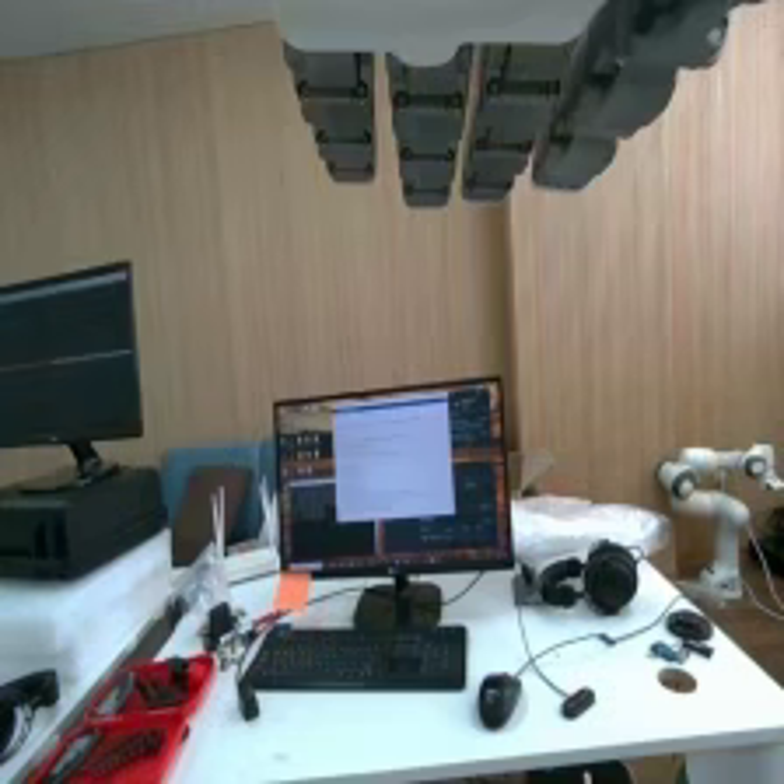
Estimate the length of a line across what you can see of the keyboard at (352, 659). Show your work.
Actual size ≈ 41.9 cm
Edge pixels: (257, 659), (463, 659)
Size in the image = 463 - 257 = 206 px
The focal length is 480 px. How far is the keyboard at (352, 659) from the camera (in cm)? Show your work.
Depth = focal length × actual size / size in the image = 480 × 41.9 / 206 = 97.6 cm
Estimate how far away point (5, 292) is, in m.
1.218
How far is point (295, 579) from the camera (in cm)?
111.6
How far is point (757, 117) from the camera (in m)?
2.542
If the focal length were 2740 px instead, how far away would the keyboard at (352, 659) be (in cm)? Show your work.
Depth = focal length × actual size / size in the image = 2740 × 41.9 / 206 = 557.3 cm
